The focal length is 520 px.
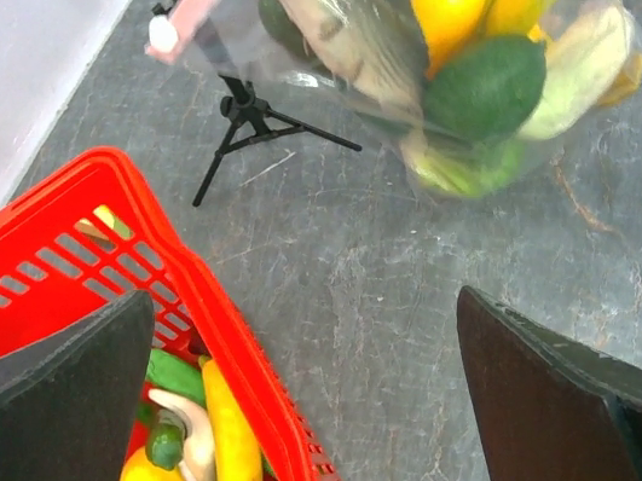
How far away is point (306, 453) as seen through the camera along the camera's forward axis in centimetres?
21.9

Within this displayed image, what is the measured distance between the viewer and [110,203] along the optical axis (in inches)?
13.00

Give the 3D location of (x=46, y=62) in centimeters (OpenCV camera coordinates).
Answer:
(-35.2, -22.9, 65.7)

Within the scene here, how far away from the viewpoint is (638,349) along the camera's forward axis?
0.420 meters

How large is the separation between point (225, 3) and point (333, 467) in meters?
0.360

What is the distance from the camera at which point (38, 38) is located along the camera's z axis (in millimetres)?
637

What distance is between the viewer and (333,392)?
0.463m

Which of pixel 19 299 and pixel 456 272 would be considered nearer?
pixel 19 299

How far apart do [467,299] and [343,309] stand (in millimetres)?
351

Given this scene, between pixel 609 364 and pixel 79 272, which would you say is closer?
pixel 609 364

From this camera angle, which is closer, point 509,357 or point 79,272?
point 509,357

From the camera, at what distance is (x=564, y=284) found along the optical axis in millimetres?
452

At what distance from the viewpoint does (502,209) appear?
0.488 metres

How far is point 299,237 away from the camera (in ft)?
1.724

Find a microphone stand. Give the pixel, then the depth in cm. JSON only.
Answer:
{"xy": [254, 126], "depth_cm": 54.4}

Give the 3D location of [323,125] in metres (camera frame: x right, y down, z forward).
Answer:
(0.002, -0.126, 0.568)

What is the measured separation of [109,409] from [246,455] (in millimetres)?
316

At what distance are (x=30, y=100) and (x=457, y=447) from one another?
634 millimetres
